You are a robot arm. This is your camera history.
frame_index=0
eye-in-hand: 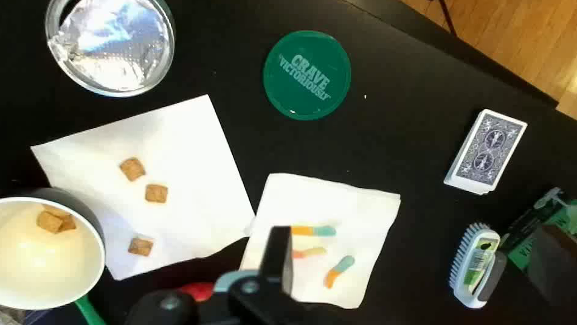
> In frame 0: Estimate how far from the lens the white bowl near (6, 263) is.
About 431 mm from the camera.
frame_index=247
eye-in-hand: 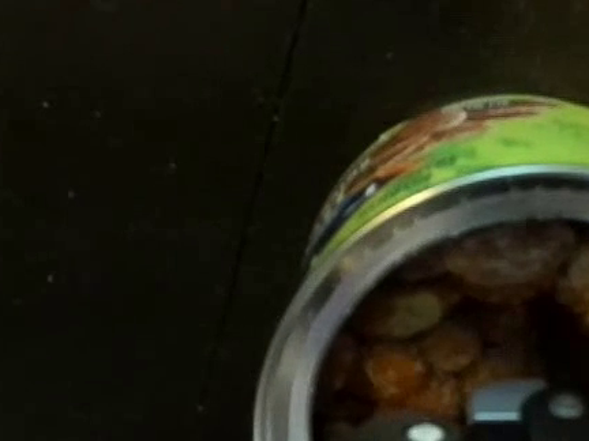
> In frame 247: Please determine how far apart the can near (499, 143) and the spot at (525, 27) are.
My estimate is 48 mm.
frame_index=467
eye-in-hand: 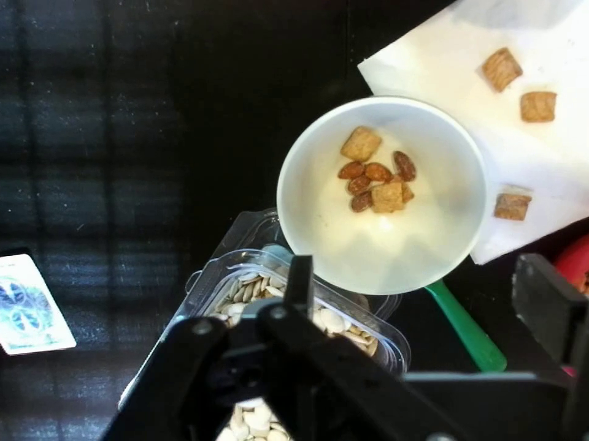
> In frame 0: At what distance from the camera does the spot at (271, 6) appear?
About 416 mm.
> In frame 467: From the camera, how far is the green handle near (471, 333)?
The green handle near (471, 333) sits about 327 mm away.
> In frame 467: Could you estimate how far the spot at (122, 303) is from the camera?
It's about 370 mm away.
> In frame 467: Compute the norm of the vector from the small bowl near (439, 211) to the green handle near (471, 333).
roughly 118 mm
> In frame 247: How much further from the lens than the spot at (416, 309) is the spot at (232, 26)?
Approximately 40 mm.
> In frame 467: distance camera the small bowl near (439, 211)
Approximately 267 mm.
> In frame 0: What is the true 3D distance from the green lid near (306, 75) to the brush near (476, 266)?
Somewhere around 329 mm.
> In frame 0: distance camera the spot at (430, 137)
About 499 mm from the camera.
